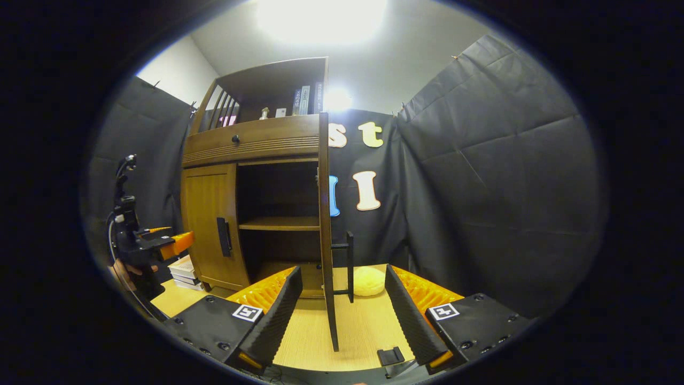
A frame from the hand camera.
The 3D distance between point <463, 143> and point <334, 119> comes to 41.9 inches.
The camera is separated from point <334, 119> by 52.3 inches.
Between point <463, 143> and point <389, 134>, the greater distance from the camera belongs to point <389, 134>.
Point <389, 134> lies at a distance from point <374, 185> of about 21.3 inches.
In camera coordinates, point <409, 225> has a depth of 41.3 inches.
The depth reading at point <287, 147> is 18.6 inches.
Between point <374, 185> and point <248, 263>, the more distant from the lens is point <374, 185>.
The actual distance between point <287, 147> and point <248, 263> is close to 18.6 inches.
